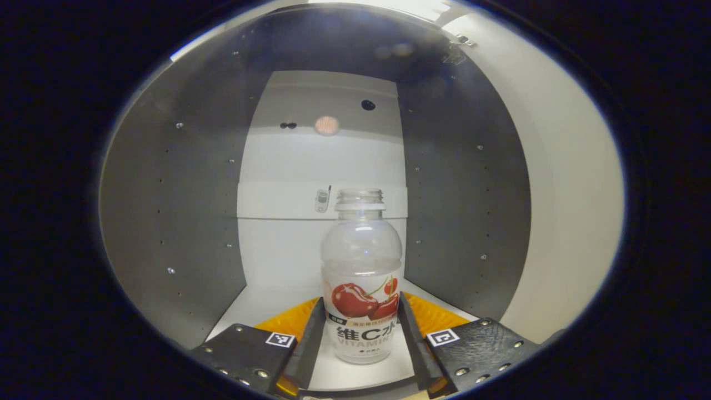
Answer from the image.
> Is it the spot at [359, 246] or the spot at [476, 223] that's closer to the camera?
the spot at [359, 246]
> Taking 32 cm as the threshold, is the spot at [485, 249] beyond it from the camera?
no
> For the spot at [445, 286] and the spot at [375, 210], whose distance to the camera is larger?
the spot at [445, 286]
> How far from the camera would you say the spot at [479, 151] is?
19.8 cm
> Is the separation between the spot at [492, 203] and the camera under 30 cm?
yes
